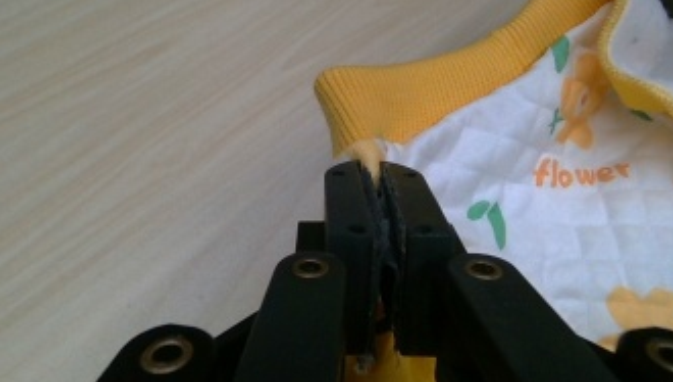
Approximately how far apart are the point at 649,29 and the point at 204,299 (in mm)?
178

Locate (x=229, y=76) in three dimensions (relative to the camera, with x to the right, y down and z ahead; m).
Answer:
(-0.058, -0.062, 0.237)

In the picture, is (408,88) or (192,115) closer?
(408,88)

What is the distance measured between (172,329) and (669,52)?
5.83 inches

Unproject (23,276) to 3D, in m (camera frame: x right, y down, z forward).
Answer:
(-0.133, 0.036, 0.187)

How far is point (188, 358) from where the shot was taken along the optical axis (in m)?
0.058

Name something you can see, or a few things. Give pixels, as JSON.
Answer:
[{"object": "orange ribbed band", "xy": [431, 90]}]

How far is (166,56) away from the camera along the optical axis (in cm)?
24.0

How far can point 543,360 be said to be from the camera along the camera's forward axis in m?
0.053

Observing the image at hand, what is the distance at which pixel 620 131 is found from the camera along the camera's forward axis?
0.434 feet

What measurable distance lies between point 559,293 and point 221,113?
0.173 meters

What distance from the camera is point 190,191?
0.680 feet

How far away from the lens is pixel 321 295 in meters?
0.065

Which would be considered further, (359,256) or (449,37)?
(449,37)

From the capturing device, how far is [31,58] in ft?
0.770

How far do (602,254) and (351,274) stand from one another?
0.295ft

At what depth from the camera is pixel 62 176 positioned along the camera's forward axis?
8.15 inches
